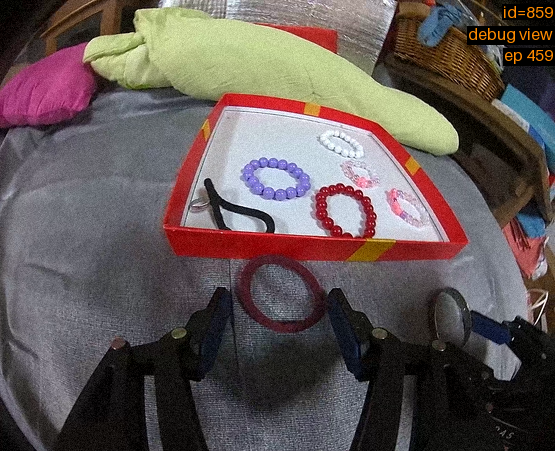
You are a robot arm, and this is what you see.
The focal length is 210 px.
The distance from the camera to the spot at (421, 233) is 182 millimetres.
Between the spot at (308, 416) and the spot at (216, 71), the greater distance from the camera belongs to the spot at (216, 71).
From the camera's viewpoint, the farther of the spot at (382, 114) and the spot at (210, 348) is the spot at (382, 114).
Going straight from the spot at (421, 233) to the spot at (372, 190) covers 70 millimetres.
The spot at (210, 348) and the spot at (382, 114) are 430 millimetres apart.
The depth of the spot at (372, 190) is 207 millimetres.
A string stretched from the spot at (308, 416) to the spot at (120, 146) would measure 329 millimetres.
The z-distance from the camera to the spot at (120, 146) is 201 millimetres.
